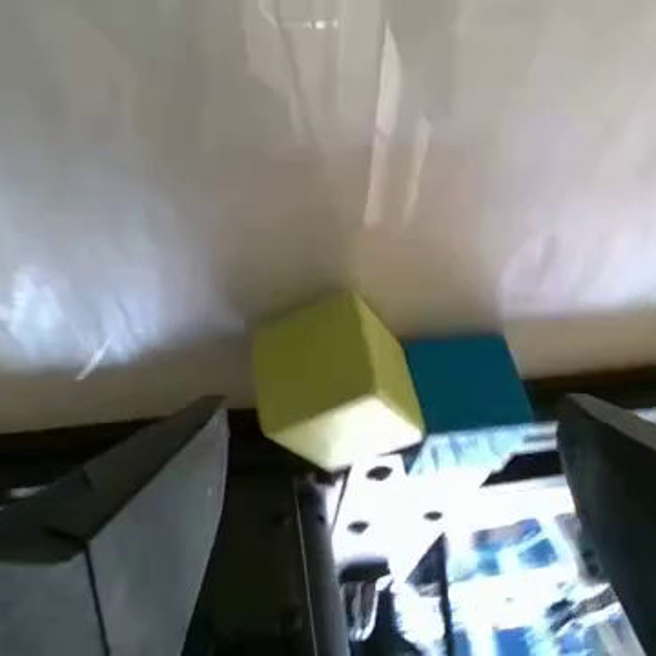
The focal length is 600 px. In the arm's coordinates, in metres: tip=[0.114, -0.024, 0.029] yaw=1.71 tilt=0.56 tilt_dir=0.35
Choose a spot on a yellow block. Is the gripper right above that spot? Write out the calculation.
Yellow block: at (332, 379)
Going straight down, the gripper lands at: (352, 264)
Gap right in the image ≈ -0.008 m
Gap up in the image ≈ -0.015 m
Image right, in the arm's axes = (cos(yaw), sin(yaw)) = (cos(1.71), sin(1.71)) = (-0.139, 0.990)
Image up, in the arm's axes = (-sin(yaw), cos(yaw)) = (-0.990, -0.139)
Move = gap right × image right + gap up × image up = -0.008 × (-0.139, 0.990) + (-0.015) × (-0.990, -0.139) = (0.016, -0.006) m
Goal = tip + move = (0.114, -0.024) + (0.016, -0.006) = (0.130, -0.030) m
Length of the move = √(0.016² + (-0.006)²) = 0.017 m
Lined up (within 0.02 m)? 0.017 < 0.02, so yes
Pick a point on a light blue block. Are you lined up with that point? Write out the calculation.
Light blue block: at (465, 385)
Going straight down, the gripper lands at: (352, 264)
Gap right in the image ≈ 0.029 m
Gap up in the image ≈ -0.036 m
Image right, in the arm's axes = (cos(yaw), sin(yaw)) = (cos(1.71), sin(1.71)) = (-0.139, 0.990)
Image up, in the arm's axes = (-sin(yaw), cos(yaw)) = (-0.990, -0.139)
Move = gap right × image right + gap up × image up = 0.029 × (-0.139, 0.990) + (-0.036) × (-0.990, -0.139) = (0.032, 0.034) m
Goal = tip + move = (0.114, -0.024) + (0.032, 0.034) = (0.146, 0.010) m
Length of the move = √(0.032² + 0.034²) = 0.047 m
Lined up (within 0.02 m)? 0.047 ≥ 0.02, so no
